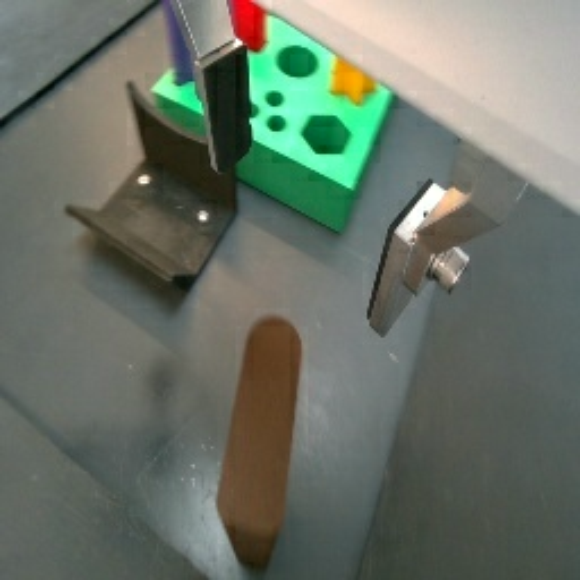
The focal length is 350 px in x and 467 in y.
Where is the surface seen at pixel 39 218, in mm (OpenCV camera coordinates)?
(-248, -55, 356)

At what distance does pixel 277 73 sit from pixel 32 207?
11.13 inches

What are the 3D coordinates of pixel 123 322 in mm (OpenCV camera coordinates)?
(-143, 22, 314)

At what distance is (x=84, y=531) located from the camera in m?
0.220

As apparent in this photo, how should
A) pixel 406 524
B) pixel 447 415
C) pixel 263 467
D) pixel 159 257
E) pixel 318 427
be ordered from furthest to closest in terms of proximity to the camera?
pixel 159 257, pixel 318 427, pixel 447 415, pixel 406 524, pixel 263 467

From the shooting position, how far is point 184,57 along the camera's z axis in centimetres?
36.6

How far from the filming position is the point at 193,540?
248 mm

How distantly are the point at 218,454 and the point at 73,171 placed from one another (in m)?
0.289

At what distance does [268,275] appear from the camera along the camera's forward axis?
345mm

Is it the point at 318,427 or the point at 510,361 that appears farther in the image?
the point at 318,427

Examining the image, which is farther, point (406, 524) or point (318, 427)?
point (318, 427)

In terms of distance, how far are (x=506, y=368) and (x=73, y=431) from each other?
1.066ft

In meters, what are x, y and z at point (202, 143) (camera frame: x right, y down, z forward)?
(-0.075, -0.103, 0.330)

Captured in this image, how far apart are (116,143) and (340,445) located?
1.147 feet

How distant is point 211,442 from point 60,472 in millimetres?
104

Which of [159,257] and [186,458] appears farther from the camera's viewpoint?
[159,257]

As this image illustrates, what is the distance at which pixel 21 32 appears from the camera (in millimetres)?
423

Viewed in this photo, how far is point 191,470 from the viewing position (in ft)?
0.875

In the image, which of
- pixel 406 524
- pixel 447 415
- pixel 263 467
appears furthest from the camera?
pixel 447 415

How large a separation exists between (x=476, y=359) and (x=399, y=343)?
0.225ft

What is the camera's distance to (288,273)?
13.68 inches

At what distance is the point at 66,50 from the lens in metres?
0.456

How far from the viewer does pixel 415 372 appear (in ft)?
0.993
